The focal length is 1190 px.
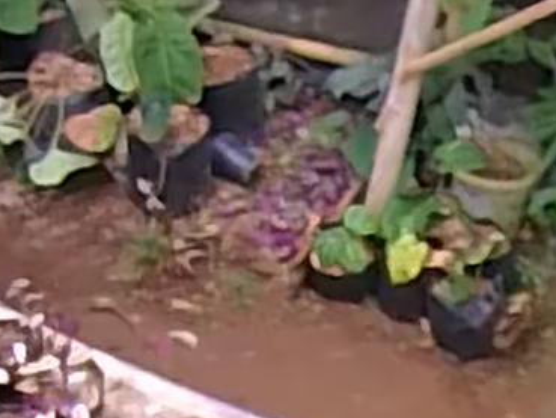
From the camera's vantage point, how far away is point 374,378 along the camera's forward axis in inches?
110.53

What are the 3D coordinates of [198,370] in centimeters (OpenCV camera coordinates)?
(-19.0, 37.8, 285.5)

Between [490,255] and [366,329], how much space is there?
0.342 meters

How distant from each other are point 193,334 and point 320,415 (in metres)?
0.369

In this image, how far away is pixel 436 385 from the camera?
2839 mm

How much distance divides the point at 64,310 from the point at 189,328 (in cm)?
31.1

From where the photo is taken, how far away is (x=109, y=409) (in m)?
1.897

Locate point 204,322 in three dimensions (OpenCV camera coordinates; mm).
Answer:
(-181, 274, 2939)

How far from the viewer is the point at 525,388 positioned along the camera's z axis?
9.195 ft

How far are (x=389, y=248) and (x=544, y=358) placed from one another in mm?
426

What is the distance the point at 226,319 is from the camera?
2.956m

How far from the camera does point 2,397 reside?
176.8cm

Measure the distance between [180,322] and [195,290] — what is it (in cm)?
8.7

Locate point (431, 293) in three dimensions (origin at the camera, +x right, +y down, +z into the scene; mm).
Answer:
(360, 197, 2935)

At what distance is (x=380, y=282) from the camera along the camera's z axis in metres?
2.961

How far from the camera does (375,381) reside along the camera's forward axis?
2.803 meters

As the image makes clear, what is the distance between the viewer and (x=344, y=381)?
2833mm
